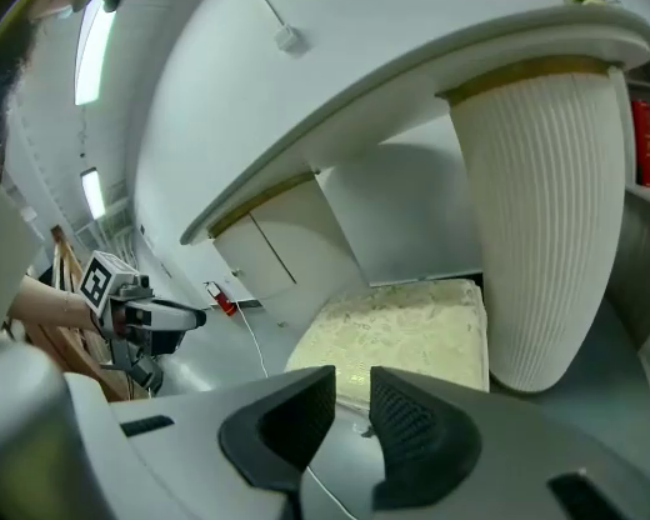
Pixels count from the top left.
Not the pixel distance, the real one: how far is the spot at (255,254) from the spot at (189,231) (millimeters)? 173 millimeters
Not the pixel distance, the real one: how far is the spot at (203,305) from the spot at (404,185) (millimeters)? 3269 millimeters
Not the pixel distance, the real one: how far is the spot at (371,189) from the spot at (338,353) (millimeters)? 658 millimeters
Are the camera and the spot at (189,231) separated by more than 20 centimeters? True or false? true
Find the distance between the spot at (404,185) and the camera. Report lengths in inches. 26.6 inches
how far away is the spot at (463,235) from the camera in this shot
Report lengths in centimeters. 64.9 centimeters
